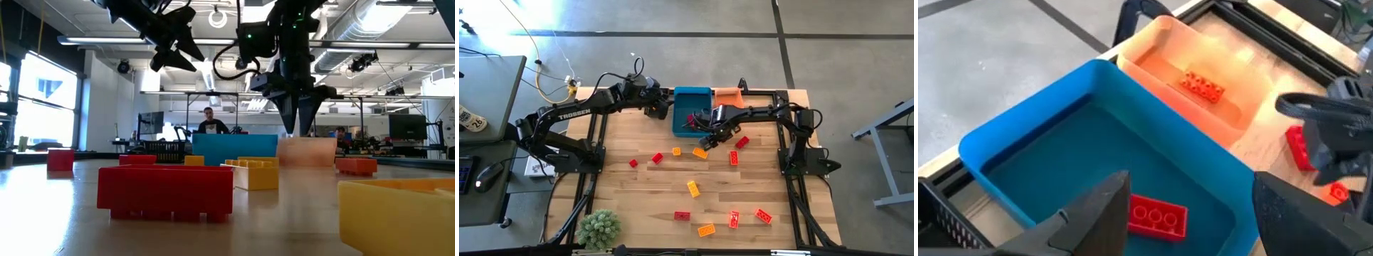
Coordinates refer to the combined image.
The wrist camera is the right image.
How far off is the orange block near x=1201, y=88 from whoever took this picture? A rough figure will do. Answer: ~19 in
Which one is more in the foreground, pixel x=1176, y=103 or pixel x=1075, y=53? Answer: pixel x=1176, y=103
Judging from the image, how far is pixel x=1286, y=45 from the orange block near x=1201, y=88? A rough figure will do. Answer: ~10 in
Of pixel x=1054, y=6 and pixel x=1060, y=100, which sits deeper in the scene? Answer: pixel x=1054, y=6
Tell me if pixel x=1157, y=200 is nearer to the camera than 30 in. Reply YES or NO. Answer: YES
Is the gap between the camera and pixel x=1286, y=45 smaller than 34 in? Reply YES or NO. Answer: YES
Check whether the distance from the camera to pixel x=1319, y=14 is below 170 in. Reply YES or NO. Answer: YES
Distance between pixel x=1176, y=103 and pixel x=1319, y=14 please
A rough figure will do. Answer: ~87 in
